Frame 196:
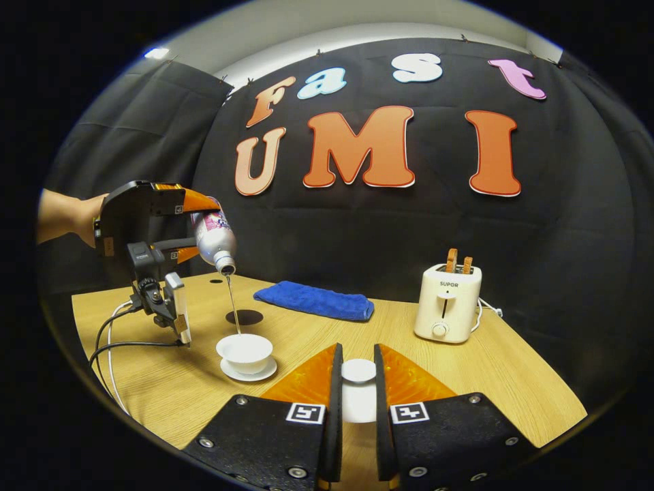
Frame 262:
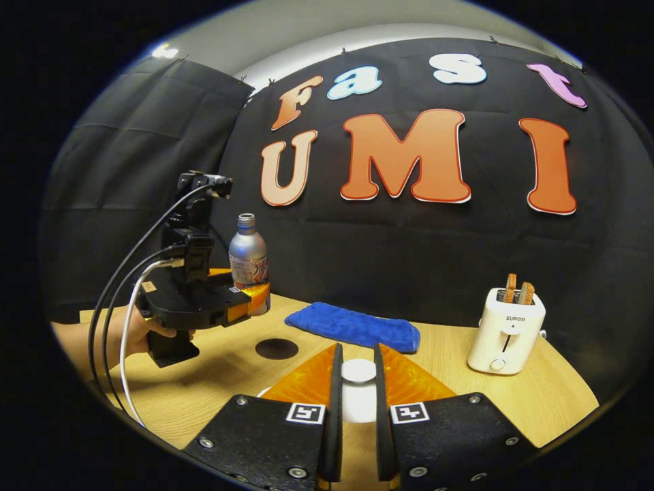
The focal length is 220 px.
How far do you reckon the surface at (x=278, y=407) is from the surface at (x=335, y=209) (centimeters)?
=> roughly 62.1 cm
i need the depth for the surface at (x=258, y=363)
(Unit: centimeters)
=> roughly 35.4 cm
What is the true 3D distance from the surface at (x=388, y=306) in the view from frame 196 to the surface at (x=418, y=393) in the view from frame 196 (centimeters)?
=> roughly 54.3 cm
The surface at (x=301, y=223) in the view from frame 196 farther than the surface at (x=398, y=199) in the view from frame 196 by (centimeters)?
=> roughly 17.3 cm
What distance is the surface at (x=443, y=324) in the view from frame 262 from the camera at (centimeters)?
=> roughly 50.3 cm
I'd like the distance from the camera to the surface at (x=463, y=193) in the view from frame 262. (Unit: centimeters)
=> roughly 42.3 cm
